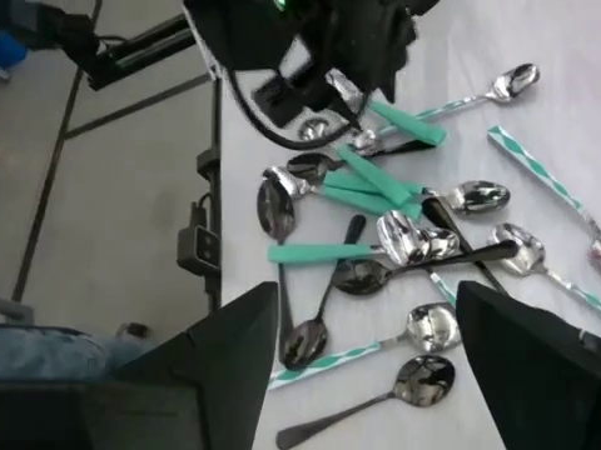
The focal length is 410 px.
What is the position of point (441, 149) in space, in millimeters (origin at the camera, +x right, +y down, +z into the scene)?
(152, -82, 427)

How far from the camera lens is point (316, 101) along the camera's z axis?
35.4 centimetres

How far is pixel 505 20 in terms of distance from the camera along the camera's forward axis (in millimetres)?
463

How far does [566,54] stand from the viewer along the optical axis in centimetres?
41.1

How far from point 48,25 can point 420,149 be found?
0.615 meters

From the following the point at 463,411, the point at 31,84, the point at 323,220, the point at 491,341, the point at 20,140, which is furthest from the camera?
the point at 31,84

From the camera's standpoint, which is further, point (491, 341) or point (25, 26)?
point (25, 26)

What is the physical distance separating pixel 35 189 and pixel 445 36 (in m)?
2.440

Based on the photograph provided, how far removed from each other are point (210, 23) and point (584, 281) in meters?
0.345

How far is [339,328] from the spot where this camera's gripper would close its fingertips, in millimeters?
293

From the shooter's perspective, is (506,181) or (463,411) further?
(506,181)

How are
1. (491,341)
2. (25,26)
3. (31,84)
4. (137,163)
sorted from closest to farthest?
1. (491,341)
2. (25,26)
3. (137,163)
4. (31,84)

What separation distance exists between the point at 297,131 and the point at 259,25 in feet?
0.900

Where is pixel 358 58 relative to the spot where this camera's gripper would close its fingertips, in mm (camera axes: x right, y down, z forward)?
(25, -142, 187)

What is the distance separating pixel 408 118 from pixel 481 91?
0.089m

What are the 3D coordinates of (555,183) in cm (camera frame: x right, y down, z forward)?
(23.5, -3.9, 35.6)

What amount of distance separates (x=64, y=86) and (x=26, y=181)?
0.729m

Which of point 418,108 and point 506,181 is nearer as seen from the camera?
point 506,181

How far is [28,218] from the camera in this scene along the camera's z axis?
7.252 ft

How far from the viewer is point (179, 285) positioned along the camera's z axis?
158.5cm

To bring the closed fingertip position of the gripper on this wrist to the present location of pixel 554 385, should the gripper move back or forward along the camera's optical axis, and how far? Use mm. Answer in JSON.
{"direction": "back", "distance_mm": 43}

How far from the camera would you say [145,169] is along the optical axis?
77.75 inches

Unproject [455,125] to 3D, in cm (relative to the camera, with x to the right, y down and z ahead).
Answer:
(16.9, -10.9, 43.2)

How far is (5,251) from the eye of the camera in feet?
7.095

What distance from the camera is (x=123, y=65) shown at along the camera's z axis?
2.482 ft

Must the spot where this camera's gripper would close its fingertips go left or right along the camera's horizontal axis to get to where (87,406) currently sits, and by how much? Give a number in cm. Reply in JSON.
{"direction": "left", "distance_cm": 3.6}

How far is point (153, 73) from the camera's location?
2.326 metres
